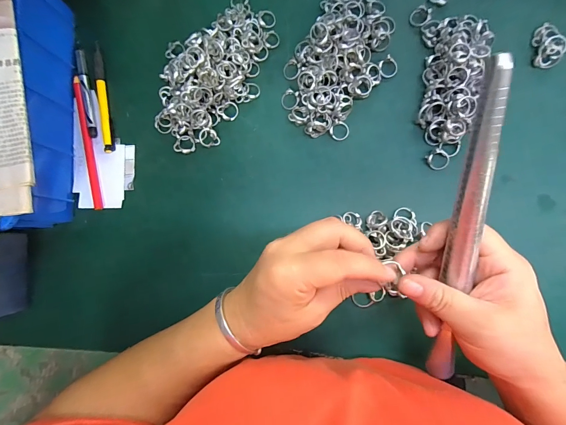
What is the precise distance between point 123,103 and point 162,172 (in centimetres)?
9.9

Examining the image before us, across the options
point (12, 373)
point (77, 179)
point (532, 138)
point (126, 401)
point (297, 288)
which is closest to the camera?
point (297, 288)

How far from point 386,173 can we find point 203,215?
0.21 meters

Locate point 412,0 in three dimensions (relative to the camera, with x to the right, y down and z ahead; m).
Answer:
(0.148, -0.242, 0.341)

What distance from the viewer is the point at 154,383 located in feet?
0.74

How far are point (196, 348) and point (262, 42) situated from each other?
0.32 m

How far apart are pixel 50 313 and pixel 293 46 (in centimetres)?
42.2

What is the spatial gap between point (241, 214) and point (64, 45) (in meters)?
0.29

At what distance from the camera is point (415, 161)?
1.063ft

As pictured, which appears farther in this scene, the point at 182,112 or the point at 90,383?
the point at 182,112

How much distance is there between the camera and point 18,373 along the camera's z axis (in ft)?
4.01

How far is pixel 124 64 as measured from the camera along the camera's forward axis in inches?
14.13

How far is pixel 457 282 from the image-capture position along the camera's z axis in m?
0.20

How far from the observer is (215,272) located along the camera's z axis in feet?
1.07

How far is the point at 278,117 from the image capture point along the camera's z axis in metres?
0.34

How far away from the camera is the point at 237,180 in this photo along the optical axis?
341 millimetres

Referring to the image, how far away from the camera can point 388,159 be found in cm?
33.0

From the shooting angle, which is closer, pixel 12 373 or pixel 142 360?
pixel 142 360

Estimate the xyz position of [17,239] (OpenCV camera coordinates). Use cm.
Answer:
(-30.5, 3.1, 34.2)

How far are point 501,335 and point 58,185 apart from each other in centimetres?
44.0

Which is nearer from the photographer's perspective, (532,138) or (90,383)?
(90,383)

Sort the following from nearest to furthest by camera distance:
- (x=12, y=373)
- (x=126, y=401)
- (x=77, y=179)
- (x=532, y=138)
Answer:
1. (x=126, y=401)
2. (x=532, y=138)
3. (x=77, y=179)
4. (x=12, y=373)

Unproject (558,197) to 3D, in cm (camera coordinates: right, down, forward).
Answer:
(28.5, -1.5, 30.7)
